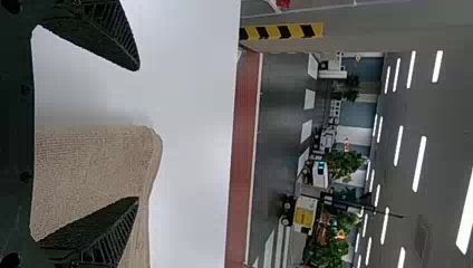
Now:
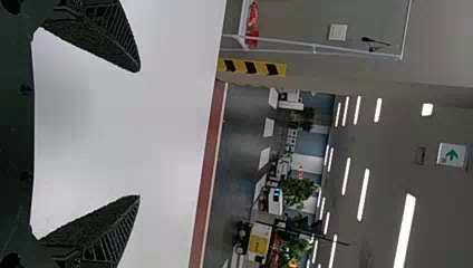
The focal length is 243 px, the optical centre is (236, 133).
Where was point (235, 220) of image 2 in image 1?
[280, 193]
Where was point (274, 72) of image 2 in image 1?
[311, 33]
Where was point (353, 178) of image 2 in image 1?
[406, 147]
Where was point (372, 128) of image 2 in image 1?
[429, 91]
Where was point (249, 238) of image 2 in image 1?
[294, 210]
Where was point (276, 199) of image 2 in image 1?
[320, 172]
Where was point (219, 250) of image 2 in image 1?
[264, 222]
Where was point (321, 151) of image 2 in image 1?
[369, 121]
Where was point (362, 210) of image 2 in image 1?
[417, 182]
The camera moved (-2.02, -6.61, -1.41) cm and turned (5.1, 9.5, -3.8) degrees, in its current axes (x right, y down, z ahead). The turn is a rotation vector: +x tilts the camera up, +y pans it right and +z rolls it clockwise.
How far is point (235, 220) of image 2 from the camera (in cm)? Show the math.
Same point in image 1: (280, 193)
Lens distortion: small
Without the rotation = (280, 193) rotated by (-5.1, -9.5, 3.8) degrees = (235, 217)
Disparity in y = 217 - 220 = -3 px, too small to triangulate
Depth ≈ 501.1 cm
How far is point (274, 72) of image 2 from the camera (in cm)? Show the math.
Same point in image 1: (311, 33)
Lens distortion: small
Without the rotation = (311, 33) rotated by (-5.1, -9.5, 3.8) degrees = (272, 64)
Disparity in y = 64 - 72 = -8 px, too small to triangulate
Depth ≈ 206.1 cm
